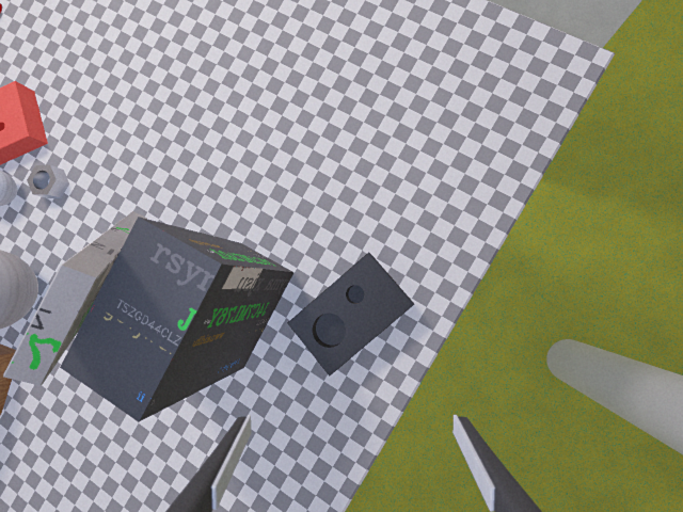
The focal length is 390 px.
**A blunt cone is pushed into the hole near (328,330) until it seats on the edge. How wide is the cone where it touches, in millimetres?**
24

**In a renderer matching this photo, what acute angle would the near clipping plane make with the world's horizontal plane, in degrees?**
10

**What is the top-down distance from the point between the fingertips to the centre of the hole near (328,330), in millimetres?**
38

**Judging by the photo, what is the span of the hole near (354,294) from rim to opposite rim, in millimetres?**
13

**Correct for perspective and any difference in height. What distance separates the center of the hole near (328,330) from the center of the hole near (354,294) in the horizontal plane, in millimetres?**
31

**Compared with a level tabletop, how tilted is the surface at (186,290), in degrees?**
0

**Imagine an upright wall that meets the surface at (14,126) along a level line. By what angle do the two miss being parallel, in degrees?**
90

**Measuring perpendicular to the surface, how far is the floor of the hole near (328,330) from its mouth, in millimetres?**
11

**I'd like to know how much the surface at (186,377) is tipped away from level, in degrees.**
90

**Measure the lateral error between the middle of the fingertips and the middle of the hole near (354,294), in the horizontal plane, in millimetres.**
45

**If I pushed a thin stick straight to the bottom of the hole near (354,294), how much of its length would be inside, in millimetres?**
13

